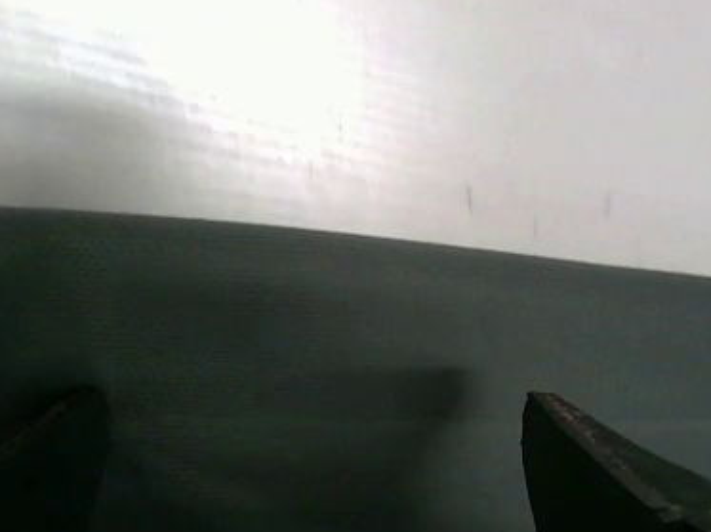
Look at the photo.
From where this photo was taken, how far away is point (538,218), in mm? approx. 179 millimeters
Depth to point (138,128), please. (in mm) approx. 147 millimeters
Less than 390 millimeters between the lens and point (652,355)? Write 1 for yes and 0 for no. 1
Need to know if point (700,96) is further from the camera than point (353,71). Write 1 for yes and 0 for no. 1
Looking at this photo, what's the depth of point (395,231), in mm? approx. 167 millimeters
